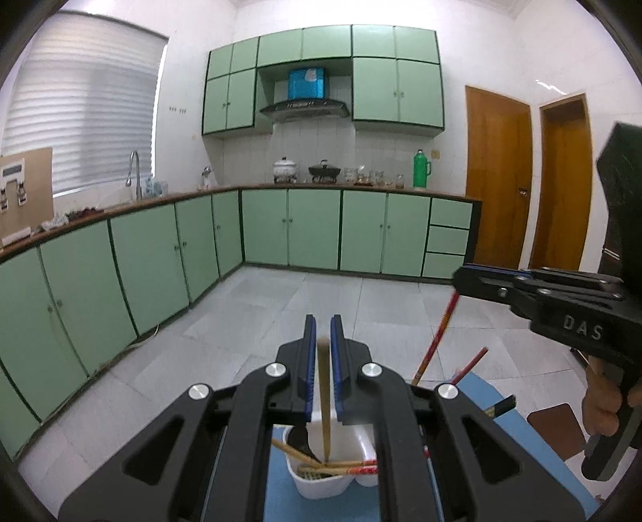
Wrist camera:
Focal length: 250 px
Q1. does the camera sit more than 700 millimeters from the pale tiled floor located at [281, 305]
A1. Yes.

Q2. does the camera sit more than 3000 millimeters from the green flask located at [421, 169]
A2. No.

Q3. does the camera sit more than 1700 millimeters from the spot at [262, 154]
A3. Yes.

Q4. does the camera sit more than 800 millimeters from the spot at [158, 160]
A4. Yes.

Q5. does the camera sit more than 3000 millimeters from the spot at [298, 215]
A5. No.

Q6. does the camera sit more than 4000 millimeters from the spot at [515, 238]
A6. No.

